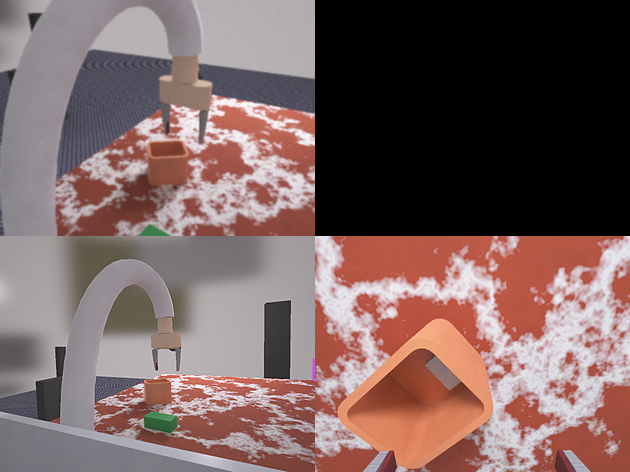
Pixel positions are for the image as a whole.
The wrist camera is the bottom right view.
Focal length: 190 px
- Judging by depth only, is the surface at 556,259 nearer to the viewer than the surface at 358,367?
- yes
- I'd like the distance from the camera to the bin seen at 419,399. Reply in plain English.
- As far as I can tell, the bin seen at 419,399 is 24.4cm from the camera.
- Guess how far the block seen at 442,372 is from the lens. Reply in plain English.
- From the lens, the block seen at 442,372 is about 21.4cm away.
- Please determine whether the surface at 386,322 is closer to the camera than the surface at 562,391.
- yes
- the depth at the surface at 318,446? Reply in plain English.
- Seen from the camera, the surface at 318,446 lies at a depth of 27.2cm.
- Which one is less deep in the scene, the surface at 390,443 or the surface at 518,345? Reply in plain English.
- In this photo, of the surface at 390,443 and the surface at 518,345, the one closer to the camera is the surface at 390,443.
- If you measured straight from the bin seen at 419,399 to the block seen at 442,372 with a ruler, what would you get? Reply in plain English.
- The distance from the bin seen at 419,399 to the block seen at 442,372 is 5.9cm.
